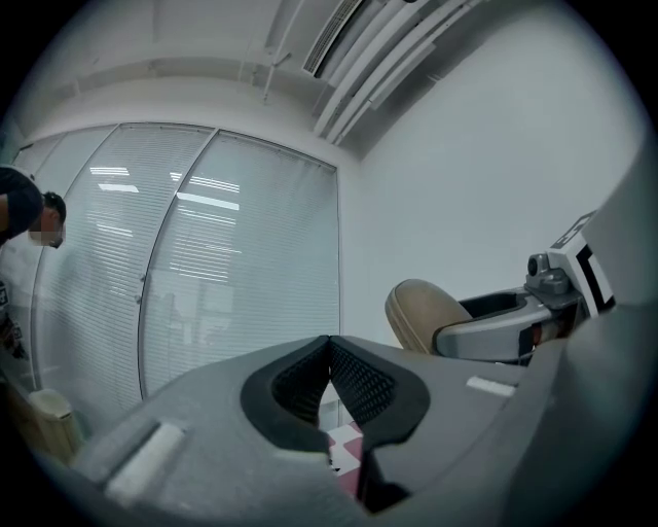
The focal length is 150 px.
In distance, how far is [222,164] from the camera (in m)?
0.813

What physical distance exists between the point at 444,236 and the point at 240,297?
3.498ft

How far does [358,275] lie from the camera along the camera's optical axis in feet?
3.437

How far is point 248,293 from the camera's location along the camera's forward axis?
0.717 m

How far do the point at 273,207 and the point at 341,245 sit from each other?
0.512 meters

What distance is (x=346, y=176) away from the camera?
1.320 meters

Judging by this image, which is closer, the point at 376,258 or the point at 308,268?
the point at 308,268

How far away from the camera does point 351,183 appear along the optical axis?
4.309 feet

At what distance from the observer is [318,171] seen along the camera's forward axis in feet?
3.940

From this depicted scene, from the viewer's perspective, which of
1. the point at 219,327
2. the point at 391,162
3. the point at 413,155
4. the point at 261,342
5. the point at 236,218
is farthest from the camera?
the point at 391,162

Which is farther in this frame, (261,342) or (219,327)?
(261,342)

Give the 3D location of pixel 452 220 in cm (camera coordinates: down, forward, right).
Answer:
(-21.1, 64.1, 61.9)

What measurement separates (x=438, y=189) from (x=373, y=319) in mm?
894

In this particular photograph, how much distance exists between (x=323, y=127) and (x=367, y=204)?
91.0 cm

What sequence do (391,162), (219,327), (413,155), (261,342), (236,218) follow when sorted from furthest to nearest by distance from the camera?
(391,162), (413,155), (236,218), (261,342), (219,327)

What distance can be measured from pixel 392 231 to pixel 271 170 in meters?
0.952

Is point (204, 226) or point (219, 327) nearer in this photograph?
point (219, 327)

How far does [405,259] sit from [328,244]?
0.500 metres

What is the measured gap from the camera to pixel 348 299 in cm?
95.9

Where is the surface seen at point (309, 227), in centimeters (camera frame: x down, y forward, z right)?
(-23.0, 100.1, -12.6)

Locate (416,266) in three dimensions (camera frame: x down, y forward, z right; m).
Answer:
(0.017, 0.791, 0.486)

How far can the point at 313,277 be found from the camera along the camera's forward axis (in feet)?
2.993

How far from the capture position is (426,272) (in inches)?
29.00
